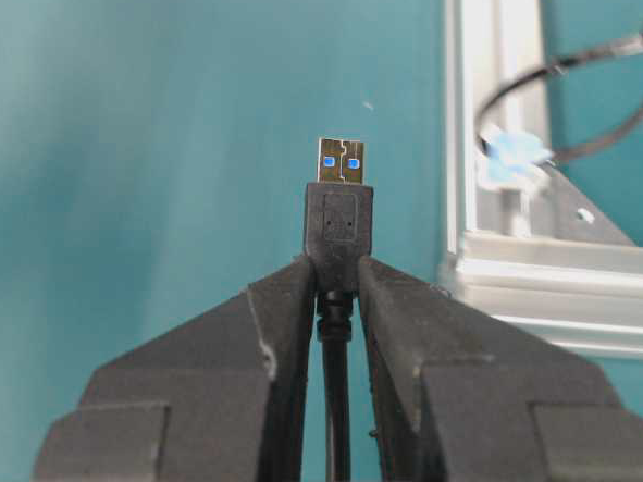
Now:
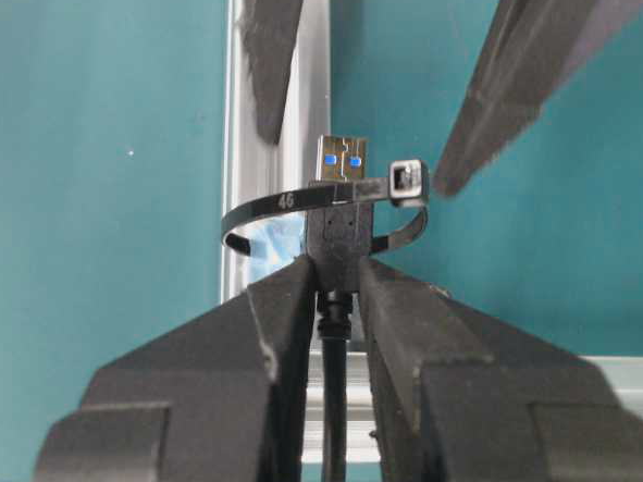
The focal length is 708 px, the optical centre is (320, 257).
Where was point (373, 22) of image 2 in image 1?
[560, 12]
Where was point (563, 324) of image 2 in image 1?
out of view
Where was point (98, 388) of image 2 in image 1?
on the gripper
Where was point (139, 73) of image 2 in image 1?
[372, 47]
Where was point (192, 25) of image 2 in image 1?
[411, 13]
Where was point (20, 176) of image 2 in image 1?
[282, 119]
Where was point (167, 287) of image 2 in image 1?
[400, 207]
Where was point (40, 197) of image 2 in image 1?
[298, 135]
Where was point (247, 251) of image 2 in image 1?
[486, 152]
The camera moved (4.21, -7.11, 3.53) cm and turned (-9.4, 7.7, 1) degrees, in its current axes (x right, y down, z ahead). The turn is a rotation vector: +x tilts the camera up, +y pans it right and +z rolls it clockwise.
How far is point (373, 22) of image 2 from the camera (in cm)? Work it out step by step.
In image 1: (560, 12)
Lens distortion: small
Corrected for the turn = (560, 12) rotated by (9.4, -7.7, -1) degrees = (466, -119)
Disparity in y = -119 - 22 = -141 px
Pixels from centre = -119 - 257 = -376 px
Depth = (focal length * move down - pixels from centre * move ahead) / disparity = (708 * (-7.11) - (-376) * 3.53) / (-141) = (-5033.88 - (-1327.28)) / (-141) = -3706.6 / (-141) = 26.3 cm
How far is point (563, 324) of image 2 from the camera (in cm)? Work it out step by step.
In image 1: out of view, so can't triangulate
Estimated depth ≈ 25.1 cm
